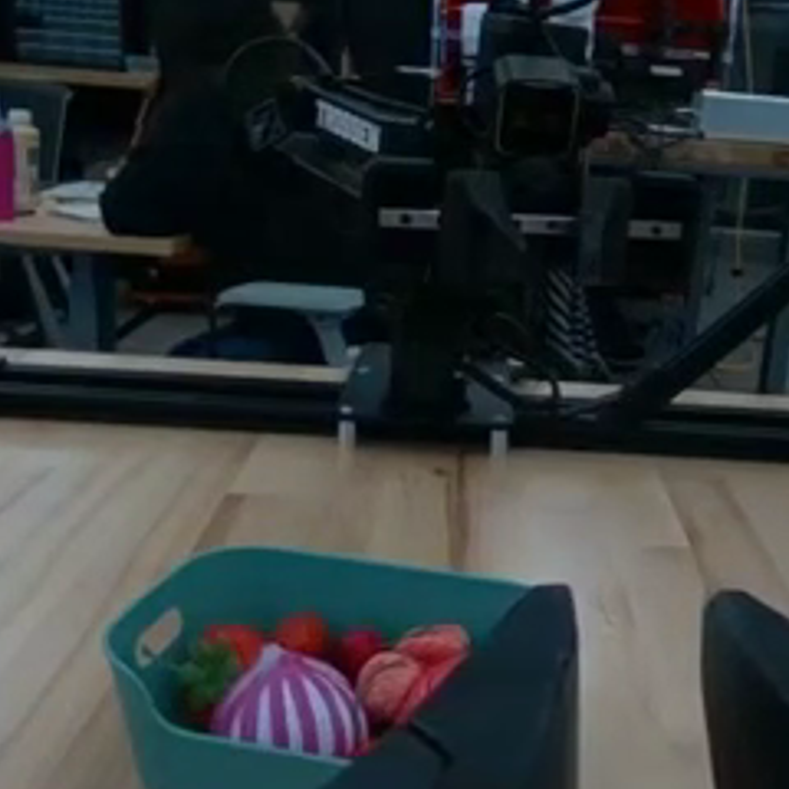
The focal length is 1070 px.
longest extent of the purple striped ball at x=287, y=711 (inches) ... 2.0
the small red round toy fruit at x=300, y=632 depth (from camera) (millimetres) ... 421
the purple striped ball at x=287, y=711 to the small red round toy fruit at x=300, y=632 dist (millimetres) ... 58
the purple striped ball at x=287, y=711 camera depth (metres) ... 0.367
